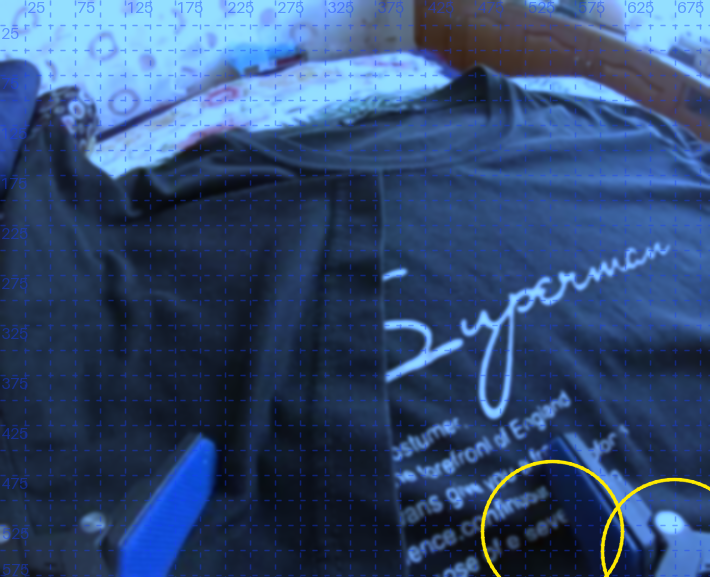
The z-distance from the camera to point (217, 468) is 9.8 cm.
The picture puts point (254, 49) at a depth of 149.1 cm.
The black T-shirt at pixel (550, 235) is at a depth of 15.9 cm.
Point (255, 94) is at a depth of 103.2 cm.
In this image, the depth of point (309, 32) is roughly 157.5 cm.
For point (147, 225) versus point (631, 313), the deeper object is point (147, 225).
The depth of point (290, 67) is 115.7 cm.
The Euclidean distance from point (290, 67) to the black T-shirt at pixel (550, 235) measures 127.0 cm.
